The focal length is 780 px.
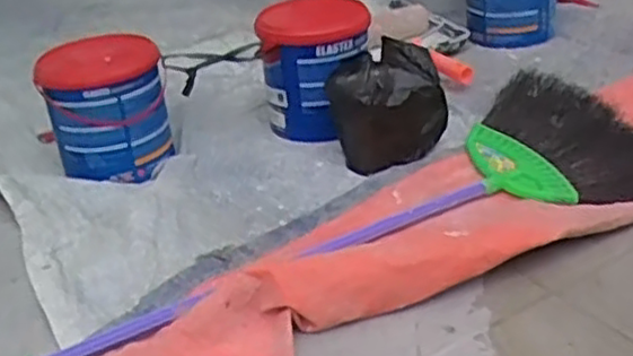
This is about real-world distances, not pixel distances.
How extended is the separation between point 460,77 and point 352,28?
248 millimetres

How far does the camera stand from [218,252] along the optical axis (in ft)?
3.126

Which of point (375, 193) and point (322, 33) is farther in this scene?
point (322, 33)

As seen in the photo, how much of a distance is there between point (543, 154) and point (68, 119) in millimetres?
667

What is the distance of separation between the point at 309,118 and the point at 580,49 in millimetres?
544

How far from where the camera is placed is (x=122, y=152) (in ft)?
3.694

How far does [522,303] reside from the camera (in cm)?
84.4

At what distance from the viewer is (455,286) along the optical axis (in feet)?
2.800

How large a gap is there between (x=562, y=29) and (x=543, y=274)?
0.780 metres

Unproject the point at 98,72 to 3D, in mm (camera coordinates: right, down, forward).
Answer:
(-309, -149, 1106)

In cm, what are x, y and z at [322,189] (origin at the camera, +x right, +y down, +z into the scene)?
(0.8, 1.6, 108.0)

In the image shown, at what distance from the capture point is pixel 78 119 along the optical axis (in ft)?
3.610

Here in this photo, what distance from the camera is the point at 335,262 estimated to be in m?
0.815

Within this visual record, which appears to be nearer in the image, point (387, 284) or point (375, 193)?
point (387, 284)

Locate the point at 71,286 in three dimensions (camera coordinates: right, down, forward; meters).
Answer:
(-0.296, 0.131, 0.944)

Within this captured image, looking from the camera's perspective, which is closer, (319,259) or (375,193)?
(319,259)

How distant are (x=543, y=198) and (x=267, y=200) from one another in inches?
14.27

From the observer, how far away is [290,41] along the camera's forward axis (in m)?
1.159

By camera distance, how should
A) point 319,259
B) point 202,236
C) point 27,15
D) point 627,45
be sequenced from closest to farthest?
1. point 319,259
2. point 202,236
3. point 627,45
4. point 27,15

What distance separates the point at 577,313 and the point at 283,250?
338mm

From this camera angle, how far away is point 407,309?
2.742ft

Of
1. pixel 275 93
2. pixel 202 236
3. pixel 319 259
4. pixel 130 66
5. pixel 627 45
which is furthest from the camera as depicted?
pixel 627 45

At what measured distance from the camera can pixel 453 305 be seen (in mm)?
842
